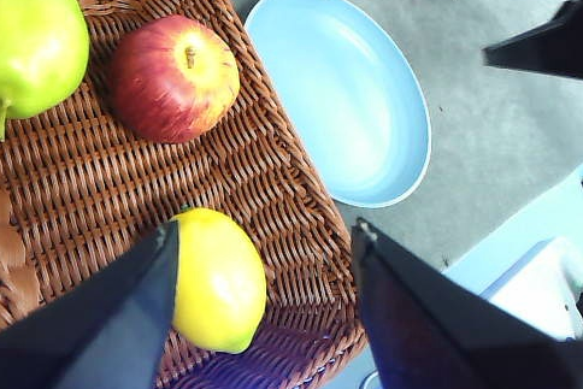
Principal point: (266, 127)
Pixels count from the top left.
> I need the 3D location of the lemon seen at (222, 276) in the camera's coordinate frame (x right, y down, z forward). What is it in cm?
(-0.8, 2.7, 10.0)
